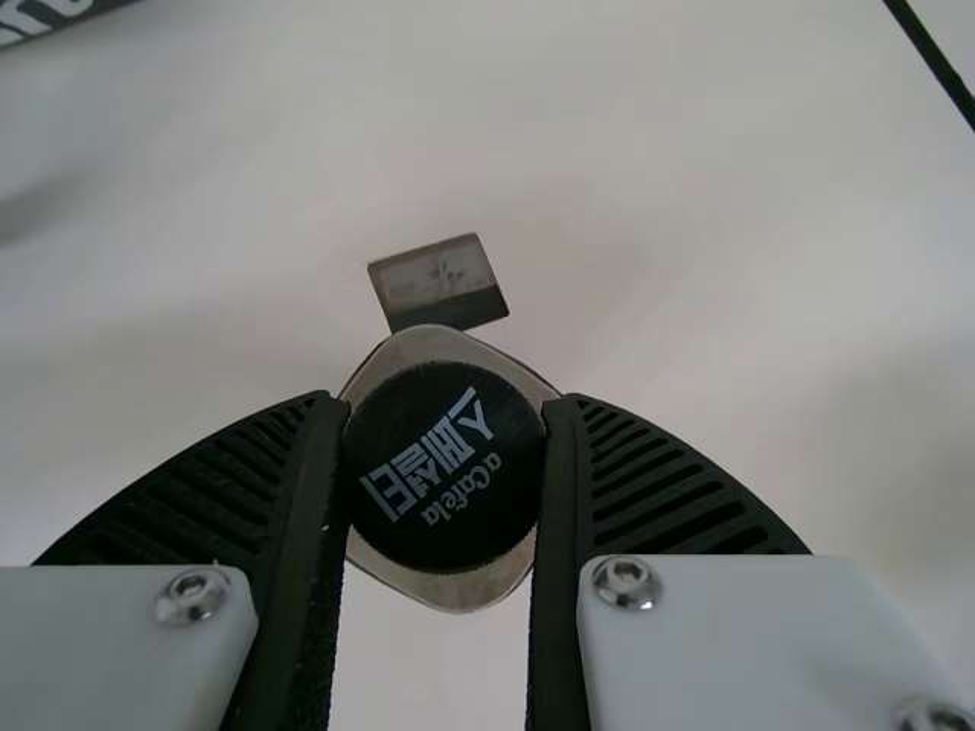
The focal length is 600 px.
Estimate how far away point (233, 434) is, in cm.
10.6
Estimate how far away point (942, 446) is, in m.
0.321
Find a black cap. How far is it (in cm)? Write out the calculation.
Location: (445, 442)
Edge pixels: (433, 571), (449, 363)
Span in the image = sqrt((449 - 433)**2 + (571 - 363)**2) = 209 px
Actual span ~ 3.8 cm
Distance = focal length * actual span / span in the image = 600 * 3.8 / 209 = 10.9 cm
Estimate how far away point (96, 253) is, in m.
0.291
